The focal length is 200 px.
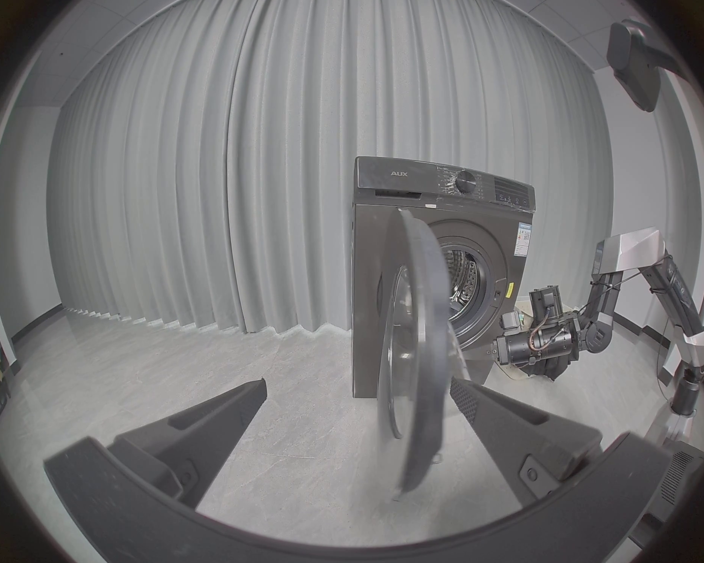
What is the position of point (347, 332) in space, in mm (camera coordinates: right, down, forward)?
(-29, 321, 1219)

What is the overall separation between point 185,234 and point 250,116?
2.541 ft

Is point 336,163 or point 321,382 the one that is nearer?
point 321,382

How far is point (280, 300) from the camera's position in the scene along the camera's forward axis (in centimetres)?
114.0

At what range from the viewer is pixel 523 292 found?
3.974 ft

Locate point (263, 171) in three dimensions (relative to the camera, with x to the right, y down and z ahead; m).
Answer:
(-0.458, -0.567, 0.883)

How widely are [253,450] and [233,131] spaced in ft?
4.655

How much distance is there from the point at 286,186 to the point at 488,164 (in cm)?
120.1

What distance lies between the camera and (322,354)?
39.82 inches

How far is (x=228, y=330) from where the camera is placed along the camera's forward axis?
1.177m

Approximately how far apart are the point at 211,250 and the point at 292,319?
0.656 metres

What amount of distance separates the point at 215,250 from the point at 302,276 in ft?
1.794

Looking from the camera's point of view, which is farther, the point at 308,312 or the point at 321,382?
the point at 308,312

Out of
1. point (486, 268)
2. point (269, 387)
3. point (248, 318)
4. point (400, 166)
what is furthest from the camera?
point (248, 318)

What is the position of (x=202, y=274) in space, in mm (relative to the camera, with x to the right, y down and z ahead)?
(-946, -49, 1065)

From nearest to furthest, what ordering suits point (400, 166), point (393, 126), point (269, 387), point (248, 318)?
point (400, 166) → point (269, 387) → point (393, 126) → point (248, 318)

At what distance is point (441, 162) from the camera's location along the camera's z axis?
3.038ft

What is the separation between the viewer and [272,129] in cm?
83.1

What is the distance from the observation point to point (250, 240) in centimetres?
103.4

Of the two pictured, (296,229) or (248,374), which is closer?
(248,374)

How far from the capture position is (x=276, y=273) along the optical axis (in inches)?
42.86

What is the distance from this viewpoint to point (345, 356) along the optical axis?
99.8 centimetres

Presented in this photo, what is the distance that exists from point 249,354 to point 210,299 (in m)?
0.497
